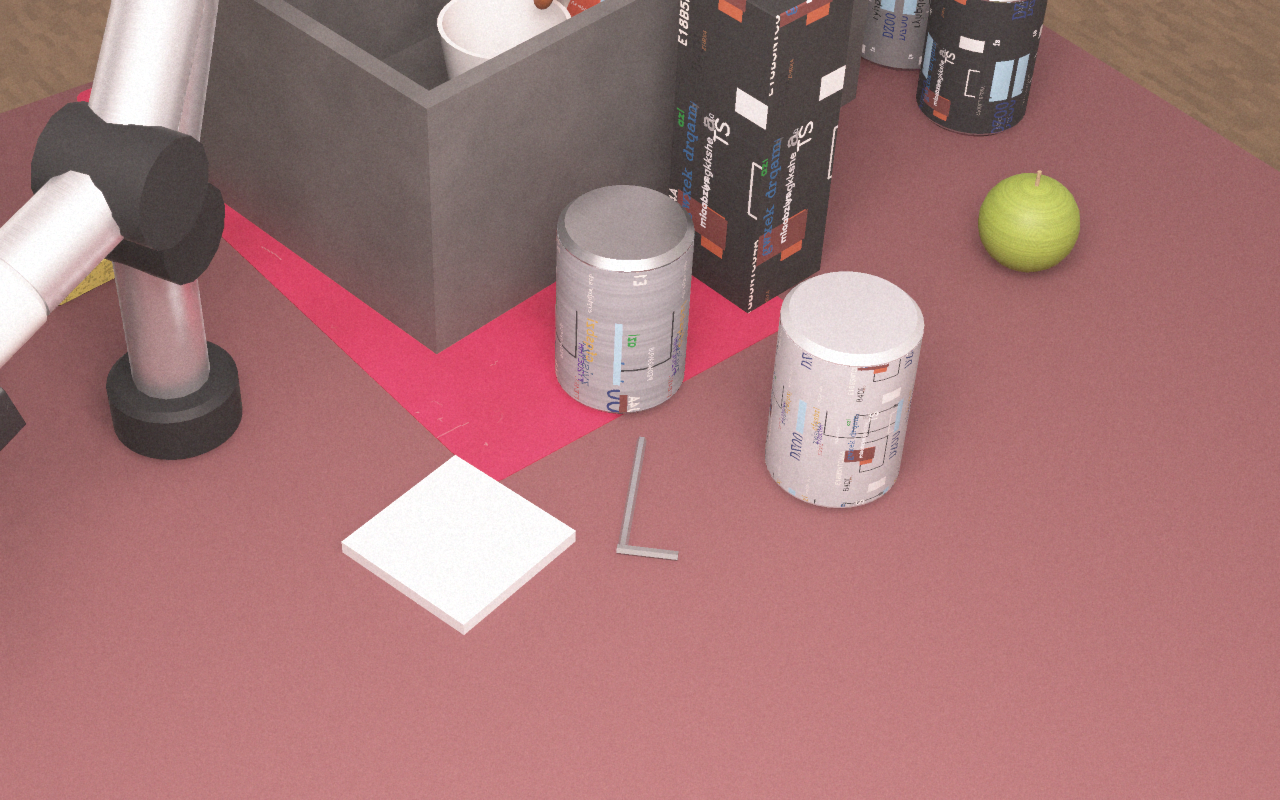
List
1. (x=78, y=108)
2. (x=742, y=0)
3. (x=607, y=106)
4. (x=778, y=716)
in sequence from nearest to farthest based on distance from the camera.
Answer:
(x=78, y=108)
(x=778, y=716)
(x=742, y=0)
(x=607, y=106)

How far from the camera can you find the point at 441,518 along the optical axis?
1071 millimetres

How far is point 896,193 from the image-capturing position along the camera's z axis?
1308 millimetres

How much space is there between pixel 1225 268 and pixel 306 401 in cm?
56.8

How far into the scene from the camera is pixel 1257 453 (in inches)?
44.98

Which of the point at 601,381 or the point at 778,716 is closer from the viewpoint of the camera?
the point at 778,716

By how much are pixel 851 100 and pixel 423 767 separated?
2.015 feet

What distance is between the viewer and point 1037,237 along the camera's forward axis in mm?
1216

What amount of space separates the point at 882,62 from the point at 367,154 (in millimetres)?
434

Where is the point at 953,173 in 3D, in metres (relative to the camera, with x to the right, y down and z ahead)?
(0.204, -0.147, 1.326)

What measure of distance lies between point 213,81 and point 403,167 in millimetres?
174

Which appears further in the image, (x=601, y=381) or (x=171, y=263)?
(x=601, y=381)

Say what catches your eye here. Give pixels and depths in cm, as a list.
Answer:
- hex key [629,513]: 108.3 cm

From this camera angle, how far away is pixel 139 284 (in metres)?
1.037

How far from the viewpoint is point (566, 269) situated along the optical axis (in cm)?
109.2

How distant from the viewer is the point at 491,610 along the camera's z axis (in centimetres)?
103.4

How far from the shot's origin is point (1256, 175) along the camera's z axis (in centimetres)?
133.8

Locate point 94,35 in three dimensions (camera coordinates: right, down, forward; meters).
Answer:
(-0.786, -0.525, 2.945)
